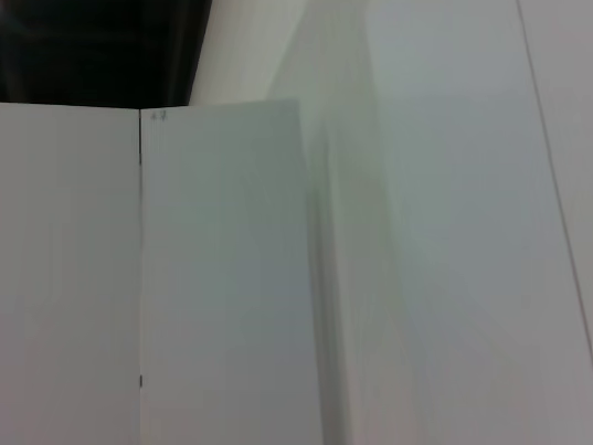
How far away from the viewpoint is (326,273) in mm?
1336

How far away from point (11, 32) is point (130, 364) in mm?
3320

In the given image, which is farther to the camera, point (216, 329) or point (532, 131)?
point (216, 329)

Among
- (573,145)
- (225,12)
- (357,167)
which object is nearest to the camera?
(573,145)

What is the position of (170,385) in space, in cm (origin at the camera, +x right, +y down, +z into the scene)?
(-24.9, 32.4, 134.8)

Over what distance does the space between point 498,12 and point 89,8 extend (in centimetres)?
369.6

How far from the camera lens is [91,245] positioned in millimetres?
1411

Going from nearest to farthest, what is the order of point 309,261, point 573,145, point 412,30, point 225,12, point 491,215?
point 573,145
point 491,215
point 412,30
point 309,261
point 225,12

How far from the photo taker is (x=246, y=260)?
4.548 ft

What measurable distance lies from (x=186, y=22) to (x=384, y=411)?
241.6cm

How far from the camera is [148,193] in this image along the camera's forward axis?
143.4cm

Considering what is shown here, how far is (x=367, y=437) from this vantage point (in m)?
1.13

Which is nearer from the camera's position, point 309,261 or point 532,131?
point 532,131

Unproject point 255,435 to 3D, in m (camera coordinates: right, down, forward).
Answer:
(-0.079, 0.413, 1.315)

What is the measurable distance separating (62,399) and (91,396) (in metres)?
0.05

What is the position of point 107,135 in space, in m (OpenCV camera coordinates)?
(-0.410, -0.190, 1.468)

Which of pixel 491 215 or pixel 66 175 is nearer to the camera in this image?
pixel 491 215

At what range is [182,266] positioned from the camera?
1.40 metres

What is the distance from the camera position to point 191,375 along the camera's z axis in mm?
1349

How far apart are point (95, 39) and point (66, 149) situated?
2.94 m

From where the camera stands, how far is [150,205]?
142.8 cm

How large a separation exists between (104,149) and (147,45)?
2795 mm

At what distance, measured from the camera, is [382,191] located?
41.52 inches
